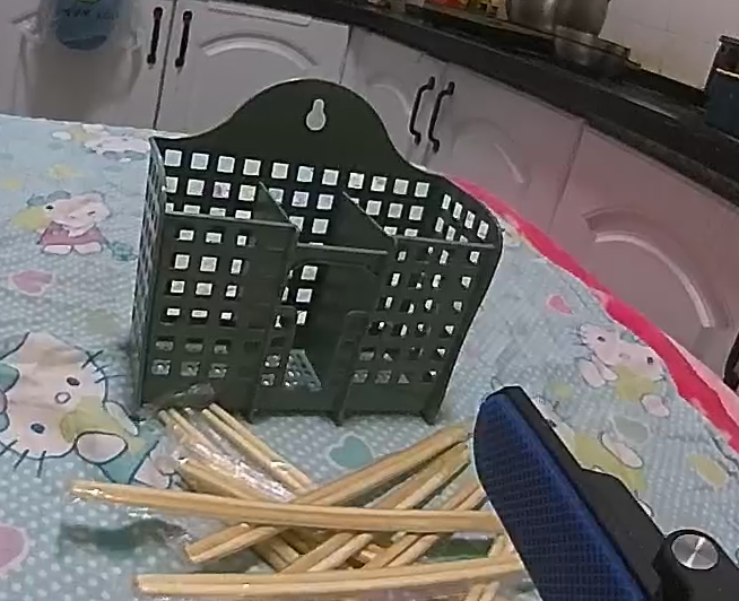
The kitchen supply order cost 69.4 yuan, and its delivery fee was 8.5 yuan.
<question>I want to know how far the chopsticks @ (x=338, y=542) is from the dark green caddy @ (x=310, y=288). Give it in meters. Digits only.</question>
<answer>0.126</answer>
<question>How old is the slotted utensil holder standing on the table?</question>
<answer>The age of the utensil holder cannot be determined from the photo.</answer>
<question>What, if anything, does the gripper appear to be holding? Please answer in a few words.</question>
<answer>Nothing that can be seen</answer>
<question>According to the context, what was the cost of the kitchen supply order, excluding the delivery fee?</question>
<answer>The kitchen supply order cost 69.4 yuan.</answer>
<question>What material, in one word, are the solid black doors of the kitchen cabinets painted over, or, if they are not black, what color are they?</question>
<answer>White</answer>
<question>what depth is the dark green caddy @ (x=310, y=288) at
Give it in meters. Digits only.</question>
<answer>0.339</answer>
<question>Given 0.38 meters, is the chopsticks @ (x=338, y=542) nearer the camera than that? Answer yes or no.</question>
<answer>Yes</answer>
